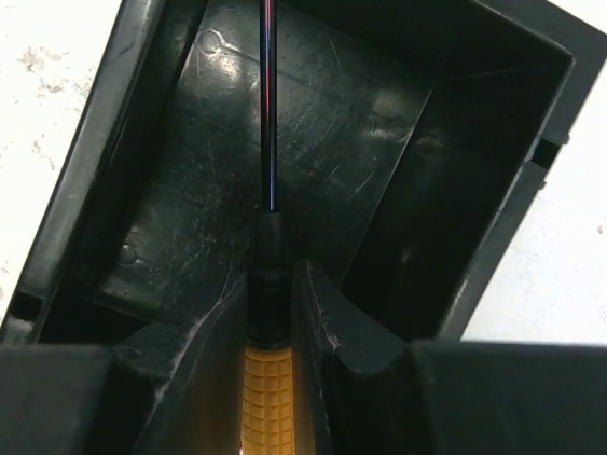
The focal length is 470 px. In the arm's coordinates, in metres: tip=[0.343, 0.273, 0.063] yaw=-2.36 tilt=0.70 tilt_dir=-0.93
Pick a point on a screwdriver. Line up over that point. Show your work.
Screwdriver: at (268, 401)
Where the gripper would land: (268, 269)
Error right in the image ≈ -0.002 m
Error up in the image ≈ -0.028 m
Image right, in the arm's axes = (cos(yaw), sin(yaw)) = (cos(-2.36), sin(-2.36)) = (-0.710, -0.704)
Image up, in the arm's axes = (-sin(yaw), cos(yaw)) = (0.704, -0.710)
Move = error right × image right + error up × image up = -0.002 × (-0.710, -0.704) + (-0.028) × (0.704, -0.710) = (-0.018, 0.021) m
Goal = tip + move = (0.343, 0.273) + (-0.018, 0.021) = (0.325, 0.294) m
Distance to move = √((-0.018)² + 0.021²) = 0.028 m
Lined up before moving (within 0.02 m)? 0.028 ≥ 0.02, so no
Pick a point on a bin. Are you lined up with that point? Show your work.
Bin: at (94, 147)
Where the gripper would land: (268, 269)
Error right in the image ≈ -0.045 m
Error up in the image ≈ 0.039 m
Image right, in the arm's axes = (cos(yaw), sin(yaw)) = (cos(-2.36), sin(-2.36)) = (-0.710, -0.704)
Image up, in the arm's axes = (-sin(yaw), cos(yaw)) = (0.704, -0.710)
Move = error right × image right + error up × image up = -0.045 × (-0.710, -0.704) + 0.039 × (0.704, -0.710) = (0.059, 0.004) m
Goal = tip + move = (0.343, 0.273) + (0.059, 0.004) = (0.402, 0.277) m
Distance to move = √(0.059² + 0.004²) = 0.059 m
Lined up (within 0.02 m)? 0.059 ≥ 0.02, so no
